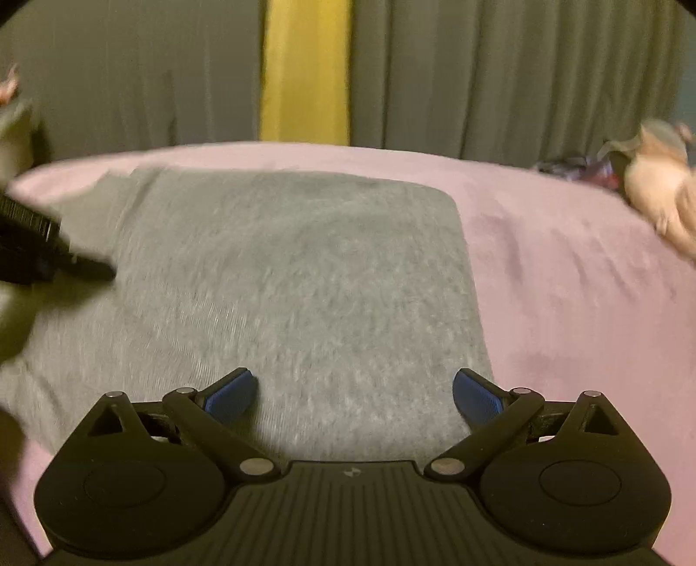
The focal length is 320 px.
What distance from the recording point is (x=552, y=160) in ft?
2.678

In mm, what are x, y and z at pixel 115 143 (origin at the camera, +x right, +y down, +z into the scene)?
(-1018, -660, 963)

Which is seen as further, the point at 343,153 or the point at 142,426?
the point at 343,153

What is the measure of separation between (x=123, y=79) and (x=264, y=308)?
1348 millimetres

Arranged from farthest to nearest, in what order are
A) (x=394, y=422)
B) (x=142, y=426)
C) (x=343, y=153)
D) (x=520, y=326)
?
(x=343, y=153) → (x=520, y=326) → (x=394, y=422) → (x=142, y=426)

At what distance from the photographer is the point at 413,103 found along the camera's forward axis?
3.177ft

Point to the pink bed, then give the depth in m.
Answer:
[566, 283], 0.245 m

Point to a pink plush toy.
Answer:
(666, 192)

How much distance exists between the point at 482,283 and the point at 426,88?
1.008m

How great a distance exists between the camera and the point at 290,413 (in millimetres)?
150

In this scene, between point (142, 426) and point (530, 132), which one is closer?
point (142, 426)

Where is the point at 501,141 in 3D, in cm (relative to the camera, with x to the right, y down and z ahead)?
(58.1, -62.0, 106.3)

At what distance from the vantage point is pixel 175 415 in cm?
7.3

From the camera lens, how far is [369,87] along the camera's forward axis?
3.026 feet

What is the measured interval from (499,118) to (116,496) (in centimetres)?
133.7

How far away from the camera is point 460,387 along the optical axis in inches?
4.70

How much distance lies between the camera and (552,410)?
79mm

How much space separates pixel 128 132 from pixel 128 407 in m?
1.418

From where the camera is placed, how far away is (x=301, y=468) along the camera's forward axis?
5.7cm
